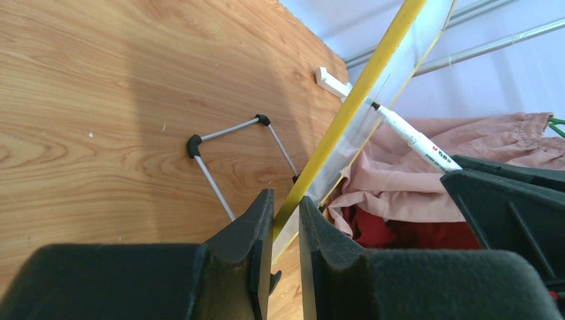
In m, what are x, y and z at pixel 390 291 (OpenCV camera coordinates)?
(0.011, 0.014, 0.031)

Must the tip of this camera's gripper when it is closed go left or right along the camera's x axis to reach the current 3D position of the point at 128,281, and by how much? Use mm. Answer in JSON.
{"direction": "left", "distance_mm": 17}

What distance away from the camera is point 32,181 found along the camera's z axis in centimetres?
17.0

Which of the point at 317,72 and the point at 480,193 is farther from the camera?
the point at 317,72

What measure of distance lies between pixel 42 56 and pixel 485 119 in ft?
2.792

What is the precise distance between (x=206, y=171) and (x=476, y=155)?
51.9 centimetres

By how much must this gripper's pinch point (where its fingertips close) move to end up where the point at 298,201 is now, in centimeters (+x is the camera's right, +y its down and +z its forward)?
(0.6, -0.1, -1.9)

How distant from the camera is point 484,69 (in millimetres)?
751

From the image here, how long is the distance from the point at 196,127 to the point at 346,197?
0.316 m

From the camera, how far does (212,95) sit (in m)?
0.326

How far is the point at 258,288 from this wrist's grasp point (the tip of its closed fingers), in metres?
0.081

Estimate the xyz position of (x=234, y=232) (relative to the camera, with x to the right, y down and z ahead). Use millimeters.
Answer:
(-17, 22, 90)

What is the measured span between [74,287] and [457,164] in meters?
0.184

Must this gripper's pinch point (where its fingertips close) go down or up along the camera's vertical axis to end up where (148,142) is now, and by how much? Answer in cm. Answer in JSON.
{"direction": "up", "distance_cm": 3.6}

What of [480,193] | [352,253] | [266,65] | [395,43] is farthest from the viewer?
[266,65]

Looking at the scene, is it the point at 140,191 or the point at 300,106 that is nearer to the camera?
the point at 140,191

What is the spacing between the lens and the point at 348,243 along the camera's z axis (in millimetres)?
83

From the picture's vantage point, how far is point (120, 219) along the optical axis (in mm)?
210

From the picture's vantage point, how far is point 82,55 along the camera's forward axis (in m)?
0.212

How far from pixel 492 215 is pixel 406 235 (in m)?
0.520

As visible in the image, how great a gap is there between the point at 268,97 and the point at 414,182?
0.276m

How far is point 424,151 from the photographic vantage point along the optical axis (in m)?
0.164

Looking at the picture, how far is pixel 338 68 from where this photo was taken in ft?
2.653

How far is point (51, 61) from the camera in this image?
19.3 centimetres

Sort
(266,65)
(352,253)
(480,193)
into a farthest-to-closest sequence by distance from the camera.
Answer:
(266,65)
(480,193)
(352,253)

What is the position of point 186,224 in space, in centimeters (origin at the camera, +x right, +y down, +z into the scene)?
(-9.0, 5.5, 25.7)

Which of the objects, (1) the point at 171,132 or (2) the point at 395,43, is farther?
(1) the point at 171,132
